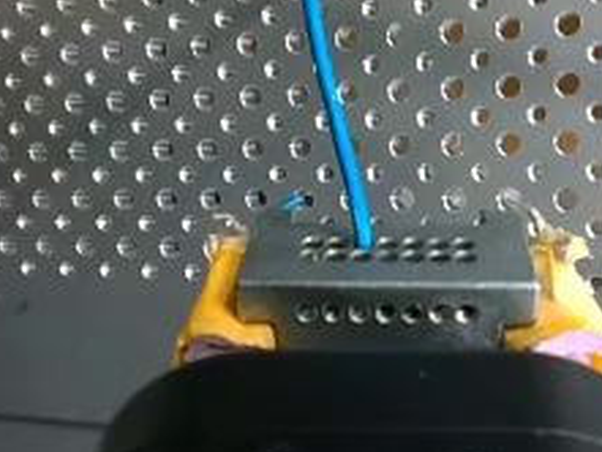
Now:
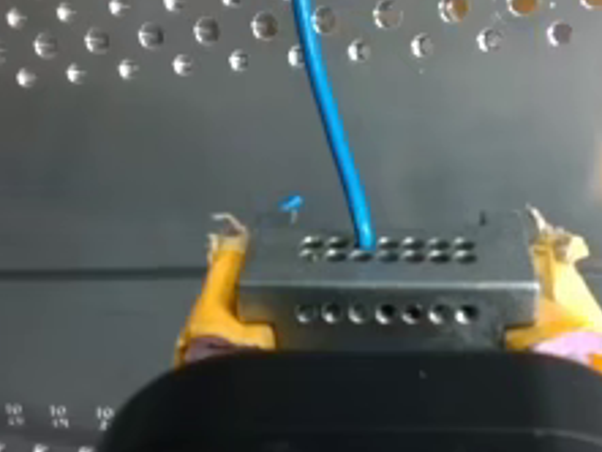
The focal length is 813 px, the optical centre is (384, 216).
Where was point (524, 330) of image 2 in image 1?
moved
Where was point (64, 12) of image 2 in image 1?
[185, 222]
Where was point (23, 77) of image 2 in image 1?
[145, 270]
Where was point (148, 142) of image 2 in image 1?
hidden
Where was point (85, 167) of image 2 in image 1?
hidden
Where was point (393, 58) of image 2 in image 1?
hidden
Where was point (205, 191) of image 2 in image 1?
hidden
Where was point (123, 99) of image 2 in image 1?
hidden
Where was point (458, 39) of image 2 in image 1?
hidden
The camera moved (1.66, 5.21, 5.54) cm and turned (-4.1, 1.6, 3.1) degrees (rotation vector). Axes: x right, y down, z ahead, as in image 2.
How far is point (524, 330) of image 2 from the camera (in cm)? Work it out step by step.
Match in image 1: it moved, so can't triangulate
Depth ~ 11.8 cm
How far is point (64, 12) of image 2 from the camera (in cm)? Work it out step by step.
Match in image 1: (185, 222)
Lens distortion: small
With the camera's turn undone = (185, 222) rotated by (4.1, -1.6, -3.1) degrees = (159, 175)
Disparity in y = 175 - 12 = 163 px
Pixels from centre = 175 - 216 = -41 px
Depth = (focal length * move down - pixels from centre * move ahead) / disparity = (813 * 5.21 - (-41) * 5.54) / 163 = (4235.73 - (-227.14)) / 163 = 4462.87 / 163 = 27.4 cm
